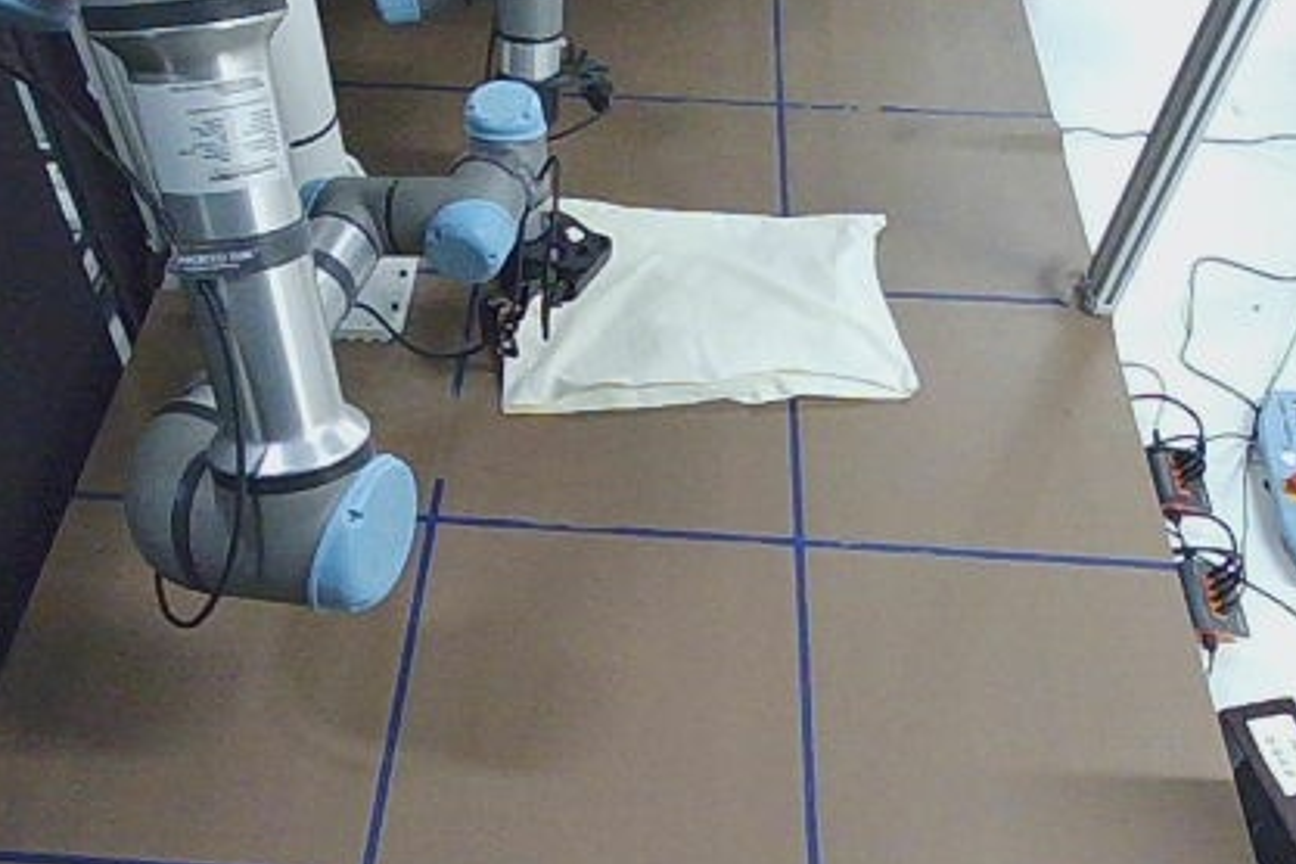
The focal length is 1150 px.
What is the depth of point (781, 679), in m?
1.143
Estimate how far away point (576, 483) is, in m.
1.287
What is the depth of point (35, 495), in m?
1.270
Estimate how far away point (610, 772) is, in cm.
108.5
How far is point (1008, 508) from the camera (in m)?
1.268
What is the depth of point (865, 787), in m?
1.076
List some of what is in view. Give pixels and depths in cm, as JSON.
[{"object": "aluminium frame post", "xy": [1238, 20], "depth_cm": 111.3}]
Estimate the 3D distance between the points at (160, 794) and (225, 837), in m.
0.079
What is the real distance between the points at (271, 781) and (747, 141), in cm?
111.5
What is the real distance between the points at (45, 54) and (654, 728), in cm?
95.4
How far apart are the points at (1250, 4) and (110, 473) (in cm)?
126.1
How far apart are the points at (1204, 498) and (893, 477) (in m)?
0.403
